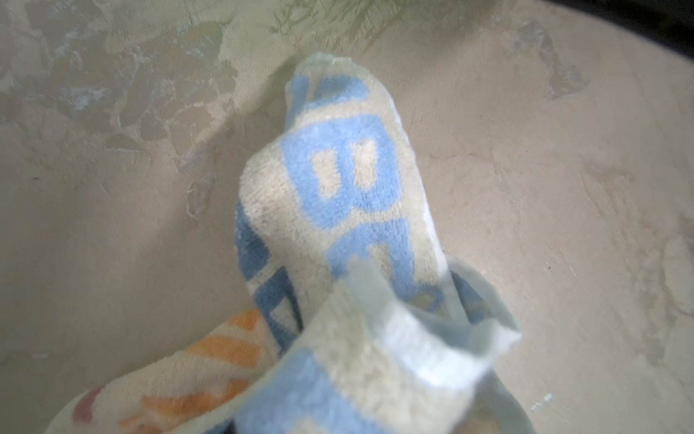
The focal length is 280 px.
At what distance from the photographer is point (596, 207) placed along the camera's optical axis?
0.191m

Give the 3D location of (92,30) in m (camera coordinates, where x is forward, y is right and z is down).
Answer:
(0.164, -0.157, -0.107)

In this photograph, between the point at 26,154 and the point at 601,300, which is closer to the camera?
the point at 26,154

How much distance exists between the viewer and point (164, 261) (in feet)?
0.508

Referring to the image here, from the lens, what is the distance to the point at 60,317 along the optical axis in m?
0.145

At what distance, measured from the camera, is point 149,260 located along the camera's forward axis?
154 mm

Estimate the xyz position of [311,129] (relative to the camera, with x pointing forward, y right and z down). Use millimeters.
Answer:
(101, -13, -30)

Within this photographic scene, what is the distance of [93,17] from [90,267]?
0.143 metres

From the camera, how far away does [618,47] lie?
0.206m

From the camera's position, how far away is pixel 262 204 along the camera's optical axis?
9.8 cm

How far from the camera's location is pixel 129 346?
14.8 centimetres

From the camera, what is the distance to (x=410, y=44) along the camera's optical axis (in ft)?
0.616

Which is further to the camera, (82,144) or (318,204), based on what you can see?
(82,144)

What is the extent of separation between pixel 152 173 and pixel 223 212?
0.047m

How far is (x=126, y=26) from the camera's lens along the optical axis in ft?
0.546

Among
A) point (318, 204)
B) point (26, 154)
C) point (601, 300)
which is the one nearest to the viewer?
point (318, 204)

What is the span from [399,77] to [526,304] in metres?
0.155

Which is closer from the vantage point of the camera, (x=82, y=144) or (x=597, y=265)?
(x=82, y=144)

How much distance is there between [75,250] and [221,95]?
0.389 feet

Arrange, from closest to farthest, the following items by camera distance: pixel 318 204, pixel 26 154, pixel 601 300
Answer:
pixel 318 204 → pixel 26 154 → pixel 601 300

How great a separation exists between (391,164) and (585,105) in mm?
174

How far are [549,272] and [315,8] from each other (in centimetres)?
21.6

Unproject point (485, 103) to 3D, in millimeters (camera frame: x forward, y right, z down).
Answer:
(190, 90, -69)
